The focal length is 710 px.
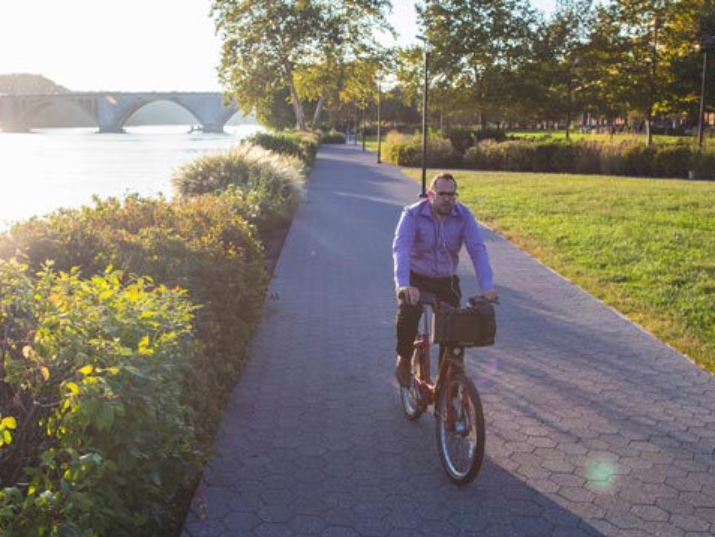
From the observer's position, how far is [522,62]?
140 feet

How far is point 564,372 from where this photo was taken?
6.56 m

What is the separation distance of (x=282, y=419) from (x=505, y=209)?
13461mm

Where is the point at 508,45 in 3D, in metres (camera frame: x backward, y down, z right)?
(-42.57, -13.20, 8.86)

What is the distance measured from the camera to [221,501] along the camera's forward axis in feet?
13.6

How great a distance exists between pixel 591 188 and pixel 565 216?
6.41m

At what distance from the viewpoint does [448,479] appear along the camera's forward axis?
4516mm

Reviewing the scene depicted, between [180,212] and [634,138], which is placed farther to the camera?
[634,138]

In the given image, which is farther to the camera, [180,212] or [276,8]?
[276,8]

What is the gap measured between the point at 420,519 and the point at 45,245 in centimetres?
390

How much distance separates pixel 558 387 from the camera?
6192mm

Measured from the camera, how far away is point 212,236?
7194 mm

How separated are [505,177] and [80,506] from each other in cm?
2568

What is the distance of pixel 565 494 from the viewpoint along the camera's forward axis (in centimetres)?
441

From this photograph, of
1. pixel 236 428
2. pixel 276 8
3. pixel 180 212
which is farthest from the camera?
pixel 276 8

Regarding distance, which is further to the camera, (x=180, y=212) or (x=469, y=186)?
(x=469, y=186)

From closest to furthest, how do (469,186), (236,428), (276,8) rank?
(236,428) < (469,186) < (276,8)

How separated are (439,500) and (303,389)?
6.60ft

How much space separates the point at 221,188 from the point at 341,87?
25.9 metres

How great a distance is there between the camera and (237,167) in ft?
54.1

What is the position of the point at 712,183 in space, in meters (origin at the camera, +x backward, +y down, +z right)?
(-22.63, -2.60, 10.66)

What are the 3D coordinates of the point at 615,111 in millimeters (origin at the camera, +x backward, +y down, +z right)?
(-50534, -10851, 17585)

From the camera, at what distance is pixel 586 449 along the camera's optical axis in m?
5.02
